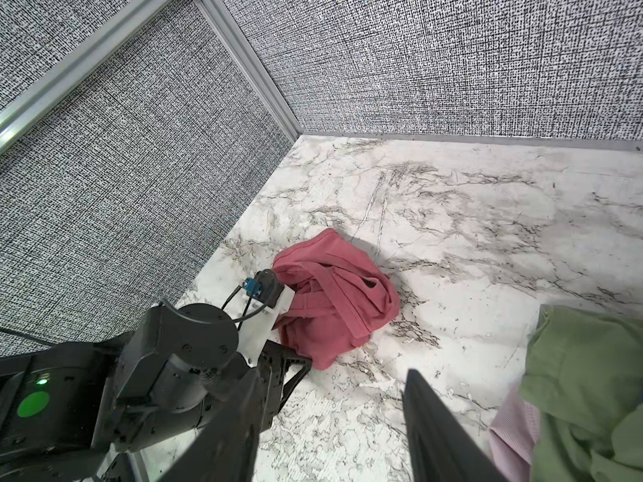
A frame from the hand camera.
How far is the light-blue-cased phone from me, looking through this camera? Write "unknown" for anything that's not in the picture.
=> unknown
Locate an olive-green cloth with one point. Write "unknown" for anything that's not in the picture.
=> 585,376
